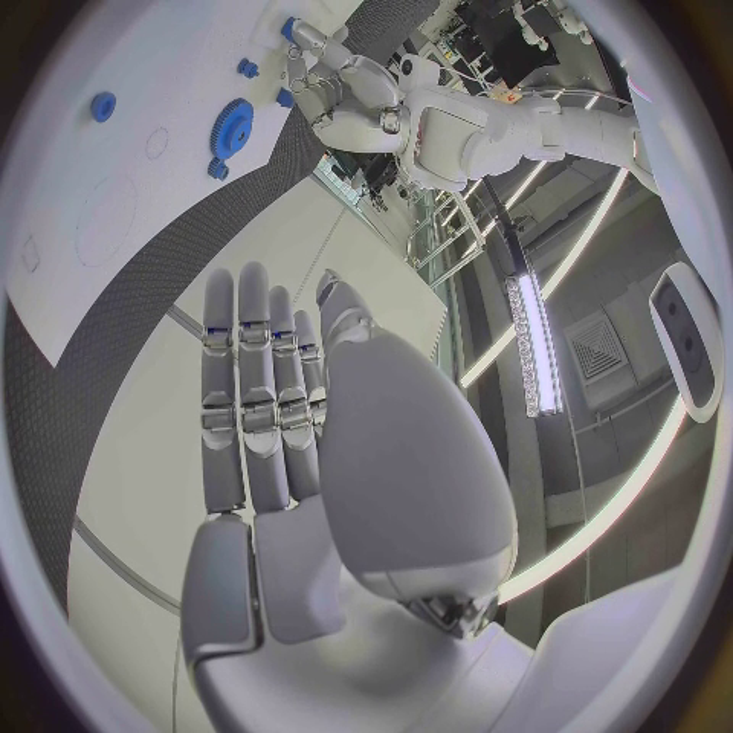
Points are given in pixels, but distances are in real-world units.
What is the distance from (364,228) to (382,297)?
392 mm

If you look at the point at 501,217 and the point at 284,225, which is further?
the point at 284,225

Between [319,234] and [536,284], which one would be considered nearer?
[536,284]

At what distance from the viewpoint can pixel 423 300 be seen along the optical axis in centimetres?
142.0

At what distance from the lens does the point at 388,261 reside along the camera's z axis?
1.316 m

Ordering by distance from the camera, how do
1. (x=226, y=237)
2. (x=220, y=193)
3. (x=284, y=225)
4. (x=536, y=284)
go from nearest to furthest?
1. (x=220, y=193)
2. (x=226, y=237)
3. (x=536, y=284)
4. (x=284, y=225)

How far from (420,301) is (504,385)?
5.172 ft

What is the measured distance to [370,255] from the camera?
1301 millimetres

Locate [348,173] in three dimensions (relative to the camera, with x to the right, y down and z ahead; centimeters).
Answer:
(-10.2, -142.9, 159.6)

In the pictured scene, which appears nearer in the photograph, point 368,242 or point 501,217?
point 501,217

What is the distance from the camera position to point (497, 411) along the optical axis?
2116 millimetres

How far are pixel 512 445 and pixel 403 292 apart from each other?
70.48 inches

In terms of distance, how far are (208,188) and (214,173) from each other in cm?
3.7

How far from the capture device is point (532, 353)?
506 millimetres

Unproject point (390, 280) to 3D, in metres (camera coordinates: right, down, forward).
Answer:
(0.204, -0.469, 1.349)

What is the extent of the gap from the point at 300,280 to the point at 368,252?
50.1 centimetres

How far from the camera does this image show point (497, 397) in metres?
2.173

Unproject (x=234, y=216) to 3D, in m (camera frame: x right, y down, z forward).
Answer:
(-0.247, -0.238, 0.323)

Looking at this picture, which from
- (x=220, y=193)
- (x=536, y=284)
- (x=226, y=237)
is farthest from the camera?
(x=536, y=284)

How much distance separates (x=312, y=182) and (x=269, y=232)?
367 millimetres

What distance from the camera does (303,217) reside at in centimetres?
117.2

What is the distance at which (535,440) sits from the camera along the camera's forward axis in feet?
5.280

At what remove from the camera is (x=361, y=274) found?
1333 mm
